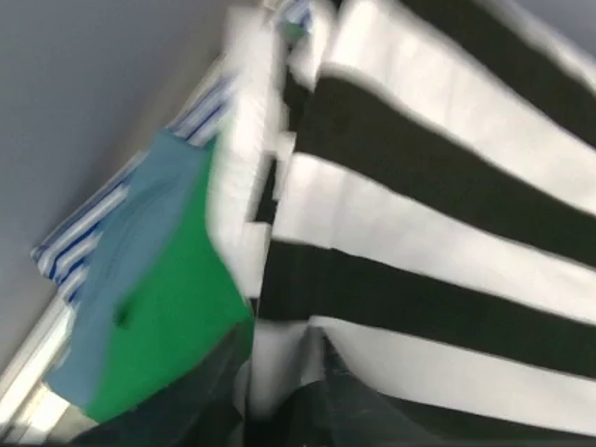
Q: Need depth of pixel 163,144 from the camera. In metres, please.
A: 0.261
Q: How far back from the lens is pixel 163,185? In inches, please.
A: 9.6
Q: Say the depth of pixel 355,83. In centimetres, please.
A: 18.1
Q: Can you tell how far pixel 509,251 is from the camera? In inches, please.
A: 7.8
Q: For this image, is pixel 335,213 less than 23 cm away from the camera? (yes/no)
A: yes
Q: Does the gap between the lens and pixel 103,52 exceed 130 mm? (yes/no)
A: yes
